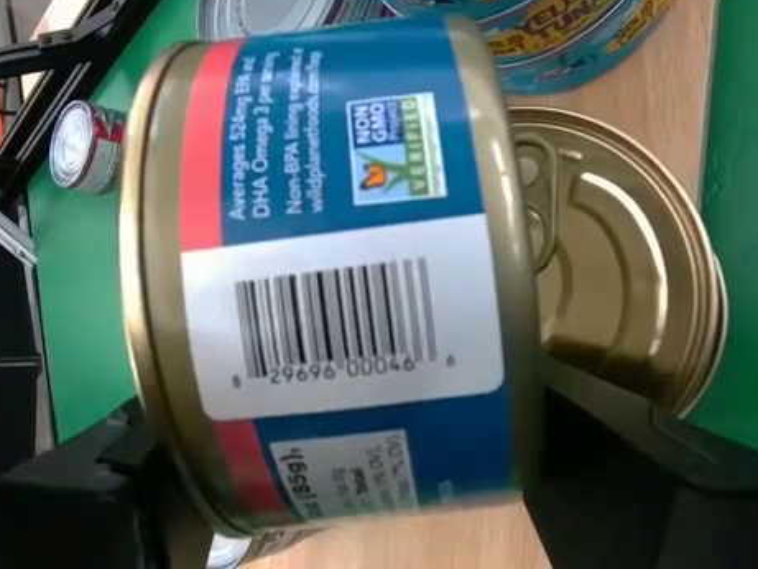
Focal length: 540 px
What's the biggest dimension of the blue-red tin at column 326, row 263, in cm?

Around 7.1 cm, longest side.

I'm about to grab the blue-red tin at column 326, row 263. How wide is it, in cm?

About 4.8 cm across.

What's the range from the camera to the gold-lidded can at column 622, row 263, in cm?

About 11.1 cm from the camera.

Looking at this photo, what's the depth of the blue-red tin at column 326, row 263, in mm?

The camera is 63 mm from the blue-red tin at column 326, row 263.

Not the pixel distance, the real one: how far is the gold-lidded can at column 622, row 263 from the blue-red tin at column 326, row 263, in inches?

Looks like 3.1 in.

